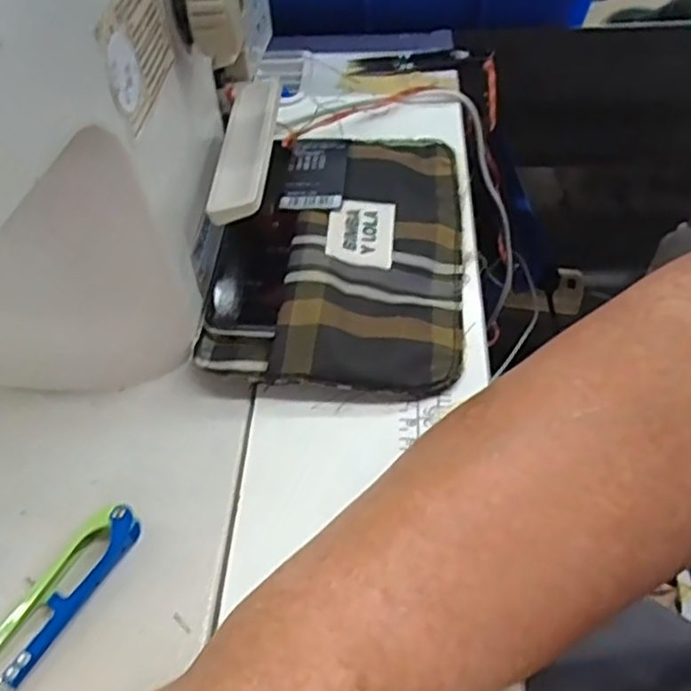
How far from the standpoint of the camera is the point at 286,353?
1.023 feet

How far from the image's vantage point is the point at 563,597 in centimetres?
21.0

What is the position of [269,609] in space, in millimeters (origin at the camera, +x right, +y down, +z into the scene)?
(-22, 78, 205)

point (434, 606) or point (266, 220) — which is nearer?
point (434, 606)

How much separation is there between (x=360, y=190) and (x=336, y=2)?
0.221m

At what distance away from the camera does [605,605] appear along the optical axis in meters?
0.216

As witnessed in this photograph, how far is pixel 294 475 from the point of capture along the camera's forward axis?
289 millimetres

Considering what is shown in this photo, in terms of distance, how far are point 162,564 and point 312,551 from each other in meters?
0.076

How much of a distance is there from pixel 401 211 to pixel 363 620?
0.236 m

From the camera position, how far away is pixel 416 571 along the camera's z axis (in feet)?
0.671

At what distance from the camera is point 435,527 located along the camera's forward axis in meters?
0.212

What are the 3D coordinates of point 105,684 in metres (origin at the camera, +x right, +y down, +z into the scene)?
(-0.080, 0.113, 0.232)

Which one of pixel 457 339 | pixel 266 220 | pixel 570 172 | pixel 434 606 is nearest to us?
pixel 434 606

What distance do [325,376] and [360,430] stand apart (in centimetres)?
2.8

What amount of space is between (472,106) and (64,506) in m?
0.365

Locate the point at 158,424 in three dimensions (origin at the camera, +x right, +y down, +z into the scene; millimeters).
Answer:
(-84, 36, 309)

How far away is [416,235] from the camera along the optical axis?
1.196ft

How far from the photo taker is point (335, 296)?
0.328m

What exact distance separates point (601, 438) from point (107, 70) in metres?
0.201

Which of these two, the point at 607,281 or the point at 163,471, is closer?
the point at 163,471

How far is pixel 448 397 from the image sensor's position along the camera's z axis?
0.308 m

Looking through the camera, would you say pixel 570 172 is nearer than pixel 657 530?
No

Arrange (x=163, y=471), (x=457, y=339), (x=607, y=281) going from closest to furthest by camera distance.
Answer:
(x=163, y=471) < (x=457, y=339) < (x=607, y=281)
